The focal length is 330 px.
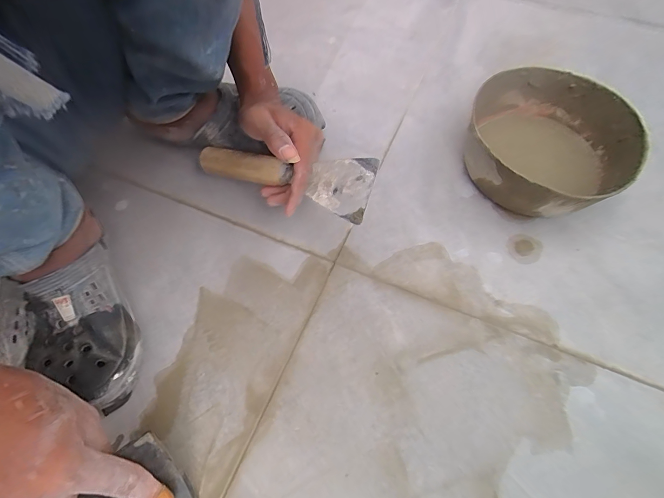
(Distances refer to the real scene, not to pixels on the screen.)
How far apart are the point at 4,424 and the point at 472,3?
78.4 cm

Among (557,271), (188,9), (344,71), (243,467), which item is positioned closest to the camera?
(188,9)

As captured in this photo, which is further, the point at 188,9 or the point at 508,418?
the point at 508,418

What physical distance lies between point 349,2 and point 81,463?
0.687 meters

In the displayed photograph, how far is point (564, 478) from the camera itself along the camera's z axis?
0.280 metres

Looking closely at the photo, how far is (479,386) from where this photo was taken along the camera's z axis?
0.311 meters

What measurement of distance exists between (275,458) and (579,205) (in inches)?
15.34

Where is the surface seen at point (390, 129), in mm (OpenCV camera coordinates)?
(80, -164, 452)

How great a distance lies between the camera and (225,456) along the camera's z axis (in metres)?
0.291

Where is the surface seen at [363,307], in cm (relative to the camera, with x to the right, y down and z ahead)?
(3.3, 6.1, 34.8)

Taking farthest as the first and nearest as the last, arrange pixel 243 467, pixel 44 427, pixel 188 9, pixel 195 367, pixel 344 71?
pixel 344 71, pixel 195 367, pixel 243 467, pixel 188 9, pixel 44 427

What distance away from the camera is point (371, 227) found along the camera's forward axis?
38.7 centimetres

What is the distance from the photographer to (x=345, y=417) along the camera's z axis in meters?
0.302

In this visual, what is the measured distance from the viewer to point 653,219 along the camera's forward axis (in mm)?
393

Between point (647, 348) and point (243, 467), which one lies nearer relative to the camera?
point (243, 467)

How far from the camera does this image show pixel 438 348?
326 millimetres

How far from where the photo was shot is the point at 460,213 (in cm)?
39.9

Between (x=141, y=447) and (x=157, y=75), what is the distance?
32.5 cm

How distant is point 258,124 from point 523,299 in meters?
0.324

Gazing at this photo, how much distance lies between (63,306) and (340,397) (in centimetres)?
26.3

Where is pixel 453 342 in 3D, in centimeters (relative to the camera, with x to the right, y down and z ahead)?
(12.1, 9.3, 32.9)

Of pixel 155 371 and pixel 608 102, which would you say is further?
pixel 608 102

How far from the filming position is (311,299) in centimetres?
35.1
